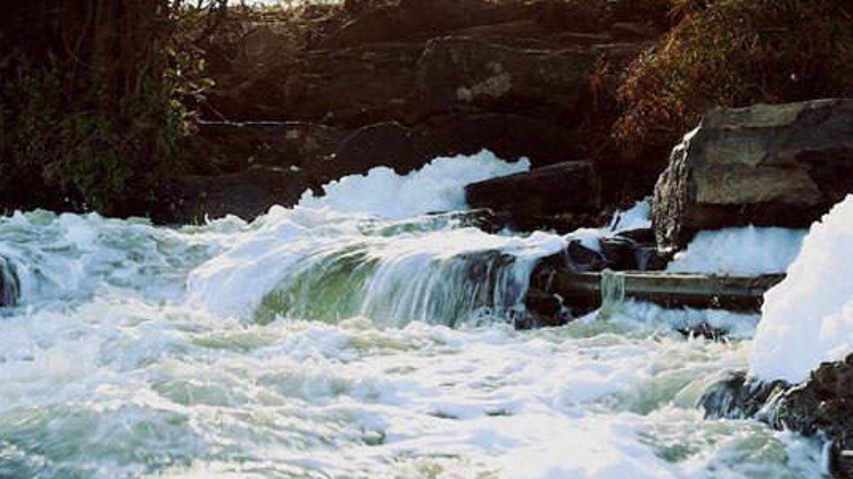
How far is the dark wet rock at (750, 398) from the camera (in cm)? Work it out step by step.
Edges: (706, 389), (788, 389)
Real size ≈ 33.9 cm
Size in pixels = 788 − 706 = 82 px
Focal length ≈ 1250 px
Depth = focal length × real size / size in pixels = 1250 × 33.9 / 82 = 516.8 cm
